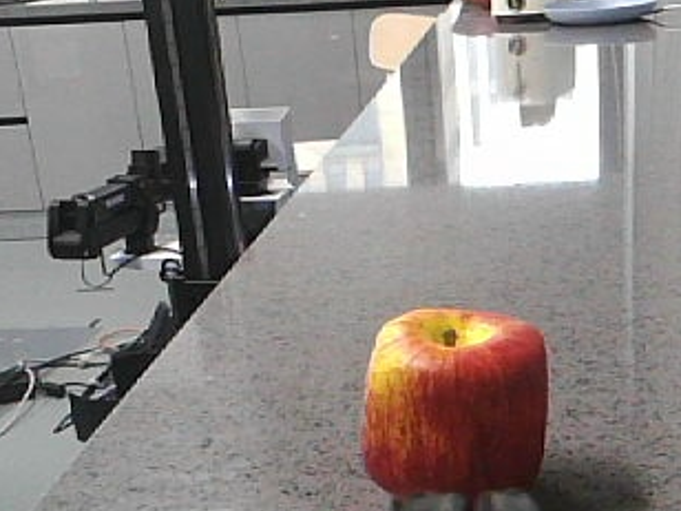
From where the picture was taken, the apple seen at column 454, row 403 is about 344 mm away.
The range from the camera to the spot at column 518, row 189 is 846 mm.
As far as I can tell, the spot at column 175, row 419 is 485 mm from the camera.
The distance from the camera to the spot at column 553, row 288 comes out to 606 mm.
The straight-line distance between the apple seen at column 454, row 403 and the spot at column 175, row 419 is 178 mm.
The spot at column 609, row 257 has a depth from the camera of 655 mm.
